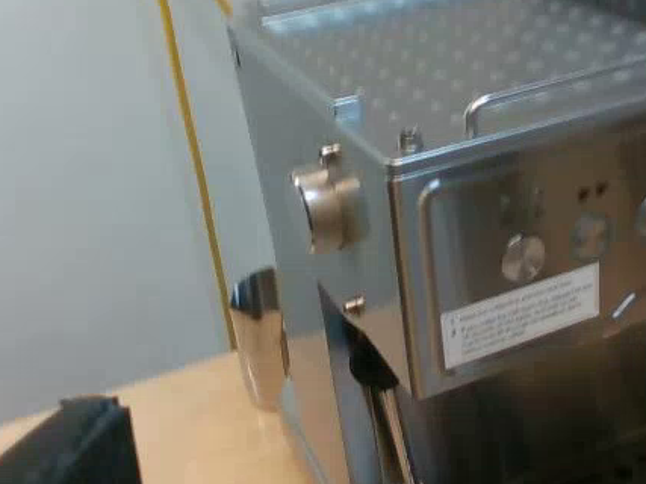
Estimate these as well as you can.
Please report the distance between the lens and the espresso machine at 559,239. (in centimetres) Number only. 34.5
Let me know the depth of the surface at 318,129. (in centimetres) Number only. 38.8
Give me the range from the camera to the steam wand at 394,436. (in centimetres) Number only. 48.5
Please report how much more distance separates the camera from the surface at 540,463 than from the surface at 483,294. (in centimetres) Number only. 20.3
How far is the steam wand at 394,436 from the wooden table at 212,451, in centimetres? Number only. 25.5
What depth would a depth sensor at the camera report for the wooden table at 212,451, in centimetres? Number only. 70.3
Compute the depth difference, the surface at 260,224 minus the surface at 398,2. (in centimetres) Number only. 75.8
